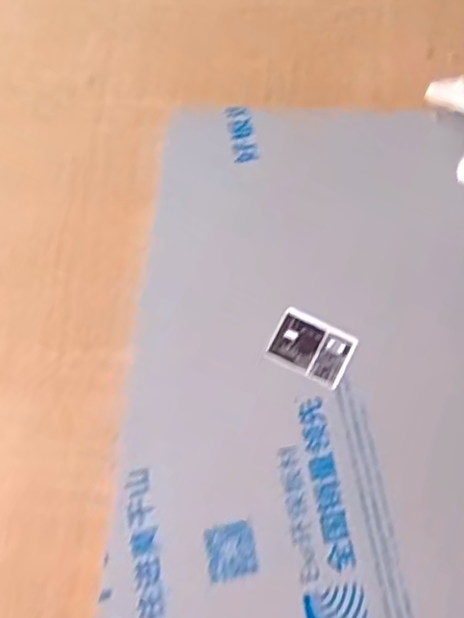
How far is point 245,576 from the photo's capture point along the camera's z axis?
1.612 ft

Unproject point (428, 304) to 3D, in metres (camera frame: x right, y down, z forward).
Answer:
(0.164, -0.004, 0.542)

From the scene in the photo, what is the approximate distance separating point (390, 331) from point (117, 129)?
299 millimetres

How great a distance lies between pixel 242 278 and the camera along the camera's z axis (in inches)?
22.46

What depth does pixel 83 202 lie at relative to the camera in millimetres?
588

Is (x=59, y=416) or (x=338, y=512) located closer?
(x=338, y=512)

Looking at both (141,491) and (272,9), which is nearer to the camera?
(141,491)

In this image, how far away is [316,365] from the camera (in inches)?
20.07

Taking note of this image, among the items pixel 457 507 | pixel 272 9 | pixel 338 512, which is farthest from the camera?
pixel 272 9

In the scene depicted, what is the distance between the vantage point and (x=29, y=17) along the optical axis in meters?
0.635

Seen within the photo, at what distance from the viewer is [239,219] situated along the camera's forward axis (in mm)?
564

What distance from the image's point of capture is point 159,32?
0.612 meters

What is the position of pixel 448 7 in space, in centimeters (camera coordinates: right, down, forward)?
(20.0, -28.1, 56.8)

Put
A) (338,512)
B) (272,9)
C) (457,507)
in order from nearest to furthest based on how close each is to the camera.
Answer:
(338,512) < (457,507) < (272,9)

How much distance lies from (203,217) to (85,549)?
0.858 feet

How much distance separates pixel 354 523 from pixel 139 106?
15.46 inches

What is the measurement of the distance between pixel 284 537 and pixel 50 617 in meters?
0.178

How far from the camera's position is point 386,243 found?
1.785ft

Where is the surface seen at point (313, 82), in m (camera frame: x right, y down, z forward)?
(0.073, -0.205, 0.576)

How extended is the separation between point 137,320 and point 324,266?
0.158 metres

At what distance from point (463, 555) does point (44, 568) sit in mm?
310

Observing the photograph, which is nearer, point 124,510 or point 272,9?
point 124,510

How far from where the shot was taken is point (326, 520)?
48.8cm
